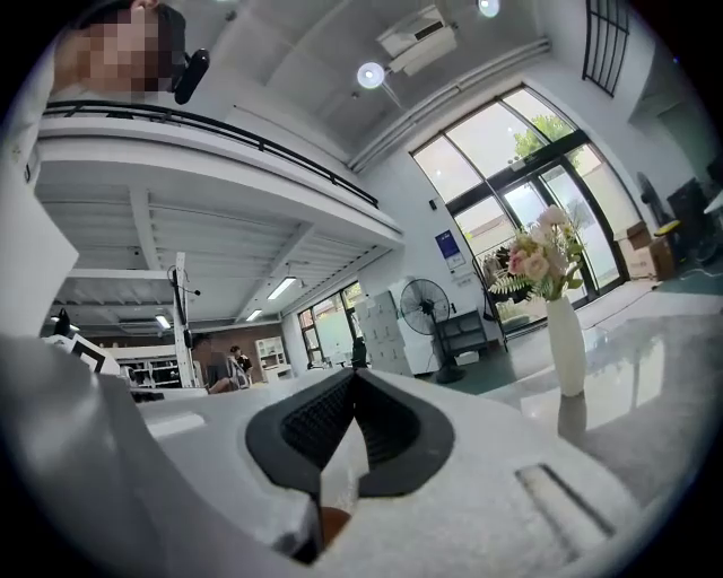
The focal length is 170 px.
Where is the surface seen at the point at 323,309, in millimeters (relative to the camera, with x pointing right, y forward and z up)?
(-1068, 5362, -811)

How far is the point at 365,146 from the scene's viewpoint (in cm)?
372.7

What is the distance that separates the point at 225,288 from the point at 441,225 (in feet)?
15.181

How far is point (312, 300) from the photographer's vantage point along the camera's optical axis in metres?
5.311

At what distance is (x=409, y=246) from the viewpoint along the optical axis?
327.4 centimetres

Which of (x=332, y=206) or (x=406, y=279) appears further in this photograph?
(x=406, y=279)

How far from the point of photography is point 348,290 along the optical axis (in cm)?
474.3

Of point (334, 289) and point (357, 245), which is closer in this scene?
point (357, 245)

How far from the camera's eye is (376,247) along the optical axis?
12.112ft

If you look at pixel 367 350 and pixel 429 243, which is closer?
pixel 429 243

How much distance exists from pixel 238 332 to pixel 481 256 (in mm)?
6876

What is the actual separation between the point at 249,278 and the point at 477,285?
165.77 inches

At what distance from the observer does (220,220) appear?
5.561ft

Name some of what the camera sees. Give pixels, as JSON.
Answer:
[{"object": "vase", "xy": [565, 340]}]

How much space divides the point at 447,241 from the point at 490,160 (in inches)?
76.83

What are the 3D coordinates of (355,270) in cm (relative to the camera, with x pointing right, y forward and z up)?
(-4.3, 409.1, 34.4)

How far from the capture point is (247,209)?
1.739 metres

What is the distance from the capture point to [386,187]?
3631mm
